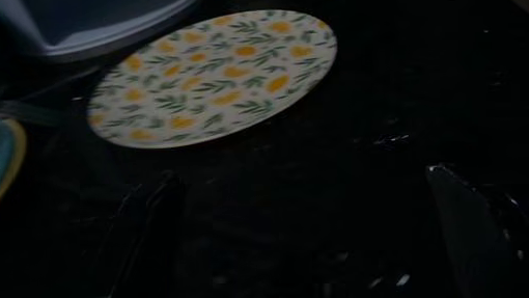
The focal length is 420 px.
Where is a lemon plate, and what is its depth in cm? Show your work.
Pixel: (220, 75)
Edge pixels: (88, 120), (335, 38)
Span in the image = sqrt((335 - 88)^2 + (120 - 38)^2) = 260 px
Actual span ≈ 19.9 cm
Distance = focal length * actual span / span in the image = 420 * 19.9 / 260 = 32.1 cm
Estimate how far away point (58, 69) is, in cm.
43.4
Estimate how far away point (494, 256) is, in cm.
7.7
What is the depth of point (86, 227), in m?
0.229
